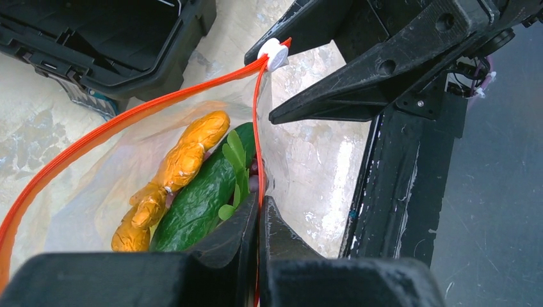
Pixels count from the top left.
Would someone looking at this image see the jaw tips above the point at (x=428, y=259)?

Yes.

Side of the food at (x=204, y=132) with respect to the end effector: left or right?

It's left for the food at (x=204, y=132).

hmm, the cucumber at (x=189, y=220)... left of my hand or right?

The cucumber at (x=189, y=220)? left.

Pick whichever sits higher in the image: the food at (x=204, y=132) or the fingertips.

The food at (x=204, y=132) is higher in the image.

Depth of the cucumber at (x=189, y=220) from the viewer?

185 millimeters.

